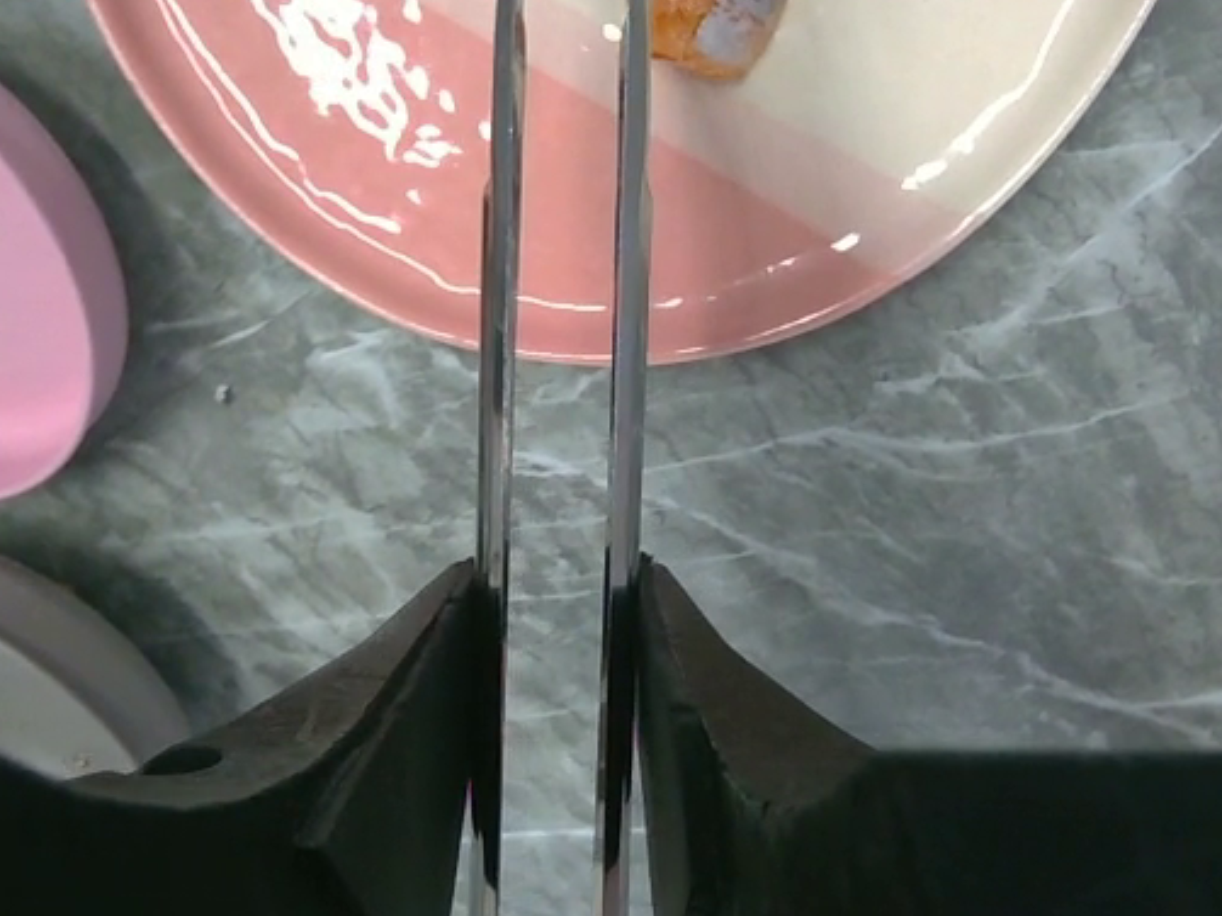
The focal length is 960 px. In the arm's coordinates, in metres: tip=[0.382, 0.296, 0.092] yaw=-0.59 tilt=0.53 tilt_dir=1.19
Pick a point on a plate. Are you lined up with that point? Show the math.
Plate: at (297, 30)
Where the gripper would land: (610, 429)
Offset right in the image ≈ -0.062 m
Offset up in the image ≈ 0.084 m
Image right, in the arm's axes = (cos(yaw), sin(yaw)) = (cos(-0.59), sin(-0.59)) = (0.831, -0.556)
Image up, in the arm's axes = (-sin(yaw), cos(yaw)) = (0.556, 0.831)
Move = offset right * image right + offset up * image up = -0.062 * (0.831, -0.556) + 0.084 * (0.556, 0.831) = (-0.005, 0.104) m
Target = tip + move = (0.382, 0.296) + (-0.005, 0.104) = (0.377, 0.400) m
Length of the move = sqrt((-0.005)^2 + 0.104^2) = 0.104 m
Lined up (within 0.02 m)? 0.104 >= 0.02, so no
